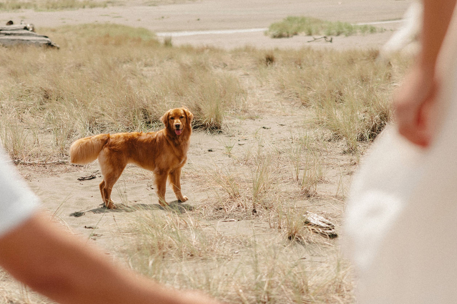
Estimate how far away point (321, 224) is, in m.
3.703
